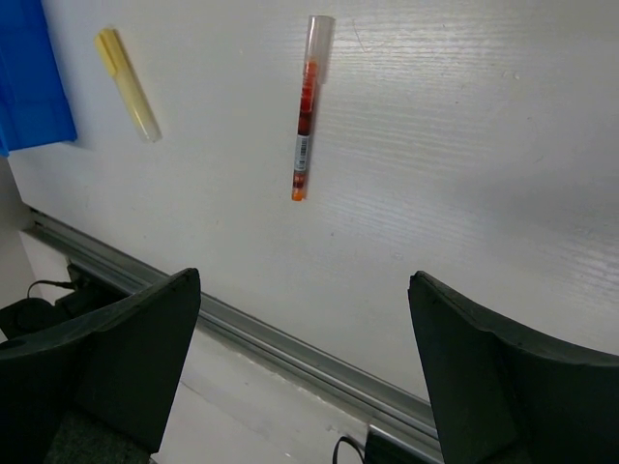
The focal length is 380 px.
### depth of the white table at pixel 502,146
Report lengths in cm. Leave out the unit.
22.7

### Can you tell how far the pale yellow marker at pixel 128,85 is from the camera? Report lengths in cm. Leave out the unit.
39.3

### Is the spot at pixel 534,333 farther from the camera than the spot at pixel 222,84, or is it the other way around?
spot at pixel 222,84

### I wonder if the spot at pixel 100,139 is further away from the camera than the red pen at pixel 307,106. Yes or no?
yes

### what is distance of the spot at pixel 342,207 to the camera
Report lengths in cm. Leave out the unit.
31.0

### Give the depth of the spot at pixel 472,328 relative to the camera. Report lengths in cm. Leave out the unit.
8.8

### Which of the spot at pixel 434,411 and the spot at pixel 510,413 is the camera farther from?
spot at pixel 434,411

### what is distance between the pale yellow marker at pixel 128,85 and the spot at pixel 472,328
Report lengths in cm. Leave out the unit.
42.2

